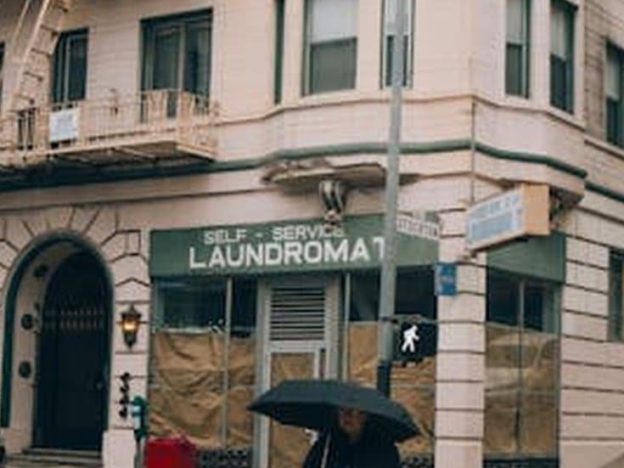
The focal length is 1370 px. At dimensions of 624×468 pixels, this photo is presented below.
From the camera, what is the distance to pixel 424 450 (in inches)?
814

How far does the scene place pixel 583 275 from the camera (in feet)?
77.4

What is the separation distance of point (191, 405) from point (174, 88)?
5733mm

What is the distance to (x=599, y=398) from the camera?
78.0 feet

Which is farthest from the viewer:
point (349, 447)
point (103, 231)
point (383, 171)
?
point (103, 231)

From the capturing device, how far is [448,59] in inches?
842

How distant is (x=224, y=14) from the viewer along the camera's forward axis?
79.4 feet

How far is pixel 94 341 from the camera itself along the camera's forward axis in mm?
26529

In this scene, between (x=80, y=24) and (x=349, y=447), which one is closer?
(x=349, y=447)

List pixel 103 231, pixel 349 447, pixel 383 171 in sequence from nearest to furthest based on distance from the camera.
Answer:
pixel 349 447 < pixel 383 171 < pixel 103 231

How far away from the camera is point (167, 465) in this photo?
1934 centimetres

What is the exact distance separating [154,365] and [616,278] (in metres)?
8.61

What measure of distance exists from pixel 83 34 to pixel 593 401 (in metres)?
11.7

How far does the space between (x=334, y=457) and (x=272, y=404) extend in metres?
0.55

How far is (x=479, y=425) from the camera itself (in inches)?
810

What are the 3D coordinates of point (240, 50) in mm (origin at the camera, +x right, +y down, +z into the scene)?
(-1231, -3173, 23866)

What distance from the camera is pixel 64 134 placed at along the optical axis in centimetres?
2455

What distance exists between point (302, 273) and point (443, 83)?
151 inches

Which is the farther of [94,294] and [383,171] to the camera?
[94,294]

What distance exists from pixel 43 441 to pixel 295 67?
923cm

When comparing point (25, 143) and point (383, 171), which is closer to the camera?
point (383, 171)

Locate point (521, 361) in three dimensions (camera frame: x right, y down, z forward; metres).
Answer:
(3.36, 2.04, 21.81)

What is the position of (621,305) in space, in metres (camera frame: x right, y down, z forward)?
(5.75, 1.33, 25.28)
